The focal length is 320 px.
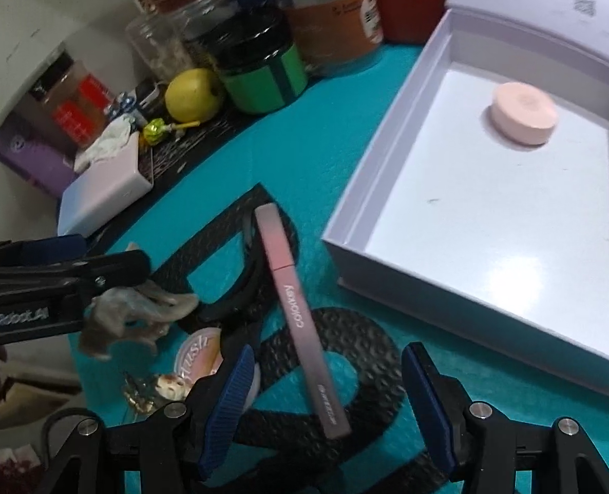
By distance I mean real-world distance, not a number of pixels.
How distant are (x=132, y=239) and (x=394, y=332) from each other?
0.719 feet

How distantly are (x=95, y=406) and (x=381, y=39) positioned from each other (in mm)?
394

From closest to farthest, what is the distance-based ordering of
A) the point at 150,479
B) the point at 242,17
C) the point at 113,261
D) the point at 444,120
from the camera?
the point at 150,479, the point at 113,261, the point at 444,120, the point at 242,17

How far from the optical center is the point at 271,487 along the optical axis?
139 mm

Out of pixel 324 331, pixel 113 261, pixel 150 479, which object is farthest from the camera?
pixel 324 331

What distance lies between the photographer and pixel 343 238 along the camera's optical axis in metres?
0.141

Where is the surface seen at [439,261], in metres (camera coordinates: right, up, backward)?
(0.073, -0.007, -0.162)

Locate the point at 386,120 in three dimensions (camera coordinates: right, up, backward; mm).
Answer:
(39, 62, -143)

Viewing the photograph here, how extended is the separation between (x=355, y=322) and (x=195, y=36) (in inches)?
10.69

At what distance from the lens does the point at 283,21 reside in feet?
0.662

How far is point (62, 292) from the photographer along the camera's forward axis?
3.49 inches

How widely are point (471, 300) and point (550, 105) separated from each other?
173mm

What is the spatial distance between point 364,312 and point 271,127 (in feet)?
0.545

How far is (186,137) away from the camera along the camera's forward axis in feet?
0.926

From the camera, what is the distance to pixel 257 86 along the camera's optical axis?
23.0 cm

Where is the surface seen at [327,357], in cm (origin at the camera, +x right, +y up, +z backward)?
(1.2, -5.9, -16.2)

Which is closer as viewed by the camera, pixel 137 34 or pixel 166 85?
pixel 137 34

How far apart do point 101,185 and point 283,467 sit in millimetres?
274

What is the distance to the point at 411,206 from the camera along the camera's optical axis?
179 mm

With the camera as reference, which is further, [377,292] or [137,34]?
[137,34]

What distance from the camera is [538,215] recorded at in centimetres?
15.3

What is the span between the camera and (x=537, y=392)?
119mm

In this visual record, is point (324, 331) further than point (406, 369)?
Yes
